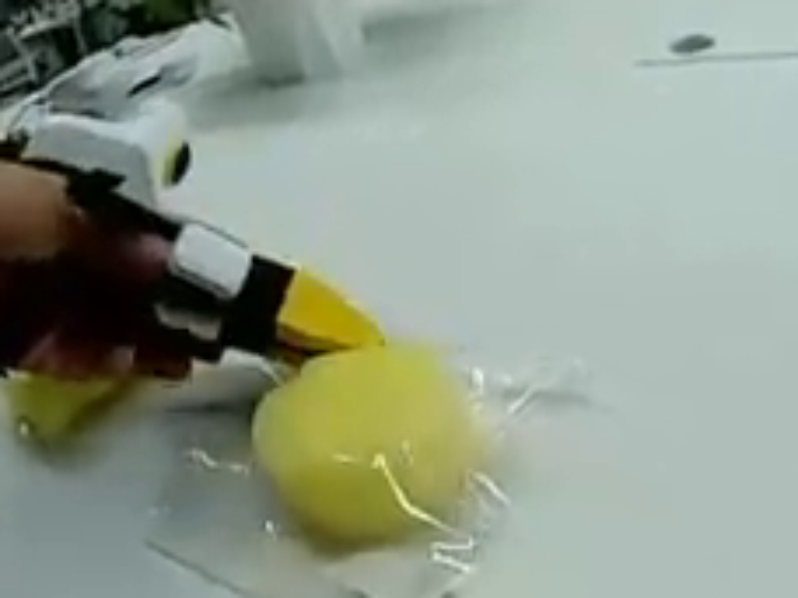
**Question:** Planning a pinch grasp: is the large yellow silicone block at [369, 442] narrower than the 4.1 centimeters finger gap?
**Answer:** No

